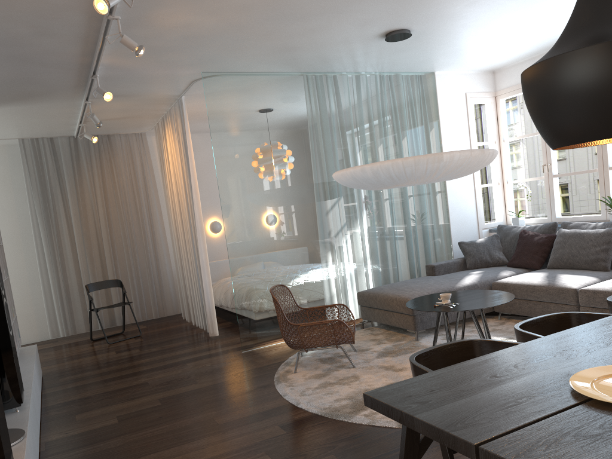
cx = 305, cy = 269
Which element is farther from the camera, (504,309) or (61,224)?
(61,224)

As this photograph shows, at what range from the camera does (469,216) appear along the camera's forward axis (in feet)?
21.8

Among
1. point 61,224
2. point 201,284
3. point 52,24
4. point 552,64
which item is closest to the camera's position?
point 552,64

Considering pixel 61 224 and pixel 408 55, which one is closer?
pixel 408 55

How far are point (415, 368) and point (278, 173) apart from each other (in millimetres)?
3724

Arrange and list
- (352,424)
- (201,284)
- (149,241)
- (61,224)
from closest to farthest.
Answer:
(352,424) → (201,284) → (61,224) → (149,241)

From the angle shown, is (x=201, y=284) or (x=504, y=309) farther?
(x=201, y=284)

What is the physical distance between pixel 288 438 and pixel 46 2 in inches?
119

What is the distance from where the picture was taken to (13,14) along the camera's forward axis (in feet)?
10.9

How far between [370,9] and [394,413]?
3.40m

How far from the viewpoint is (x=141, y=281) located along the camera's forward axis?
7.79m

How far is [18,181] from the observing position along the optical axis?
7334 millimetres

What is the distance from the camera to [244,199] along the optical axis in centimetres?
534

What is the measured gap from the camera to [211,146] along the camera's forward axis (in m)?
8.51

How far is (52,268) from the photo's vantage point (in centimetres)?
730

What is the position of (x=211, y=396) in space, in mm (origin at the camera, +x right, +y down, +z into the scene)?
(-741, 996, 4134)

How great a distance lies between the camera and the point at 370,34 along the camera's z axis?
4.64 m

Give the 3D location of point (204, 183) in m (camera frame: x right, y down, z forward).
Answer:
(-1.64, -1.38, 8.48)

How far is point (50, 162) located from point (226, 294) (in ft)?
10.1

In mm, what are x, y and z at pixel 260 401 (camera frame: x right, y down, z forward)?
(-335, 971, 3870)

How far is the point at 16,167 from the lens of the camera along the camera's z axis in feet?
24.0

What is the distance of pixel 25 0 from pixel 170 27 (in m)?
1.00

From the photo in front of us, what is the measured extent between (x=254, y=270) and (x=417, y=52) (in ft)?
9.12
